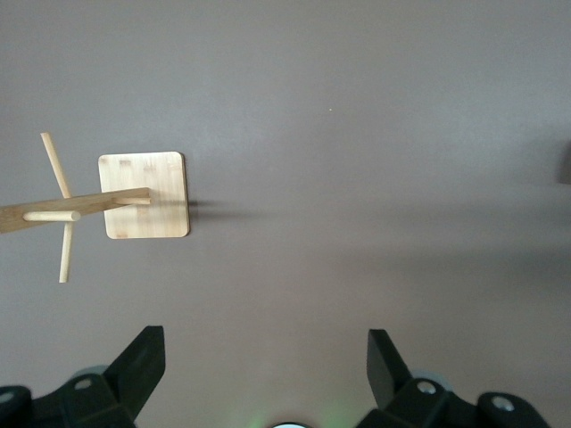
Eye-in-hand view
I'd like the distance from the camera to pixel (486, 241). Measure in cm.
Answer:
64.0 centimetres
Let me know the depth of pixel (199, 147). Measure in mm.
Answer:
640 millimetres
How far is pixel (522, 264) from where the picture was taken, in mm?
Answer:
644 millimetres
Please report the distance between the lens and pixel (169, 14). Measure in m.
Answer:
0.608 metres
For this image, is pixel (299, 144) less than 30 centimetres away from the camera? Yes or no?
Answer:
no
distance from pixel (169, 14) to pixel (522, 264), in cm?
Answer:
79.1 centimetres
